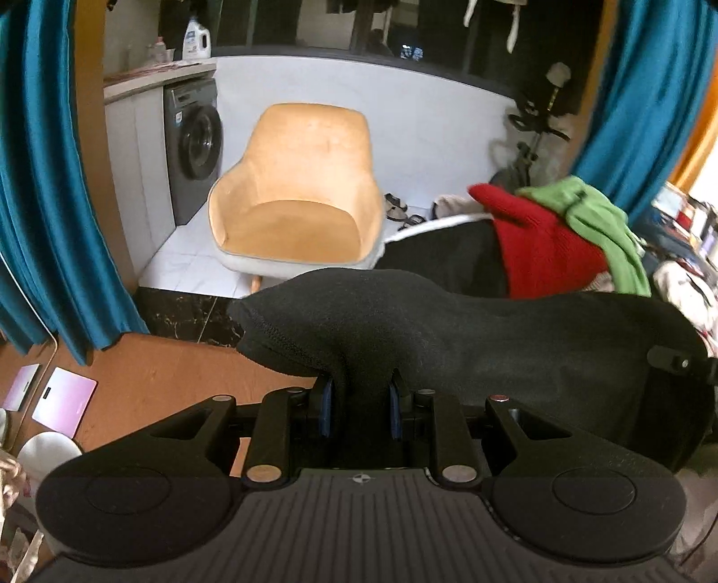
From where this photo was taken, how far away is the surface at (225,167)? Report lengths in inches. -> 83.6 inches
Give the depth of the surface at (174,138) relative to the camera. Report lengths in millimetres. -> 1428 millimetres
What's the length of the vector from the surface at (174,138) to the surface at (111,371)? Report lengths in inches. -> 47.3 inches
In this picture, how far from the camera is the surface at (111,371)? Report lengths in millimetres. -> 971 millimetres
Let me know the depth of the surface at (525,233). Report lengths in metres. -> 0.527 metres
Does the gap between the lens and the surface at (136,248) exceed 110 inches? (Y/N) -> N
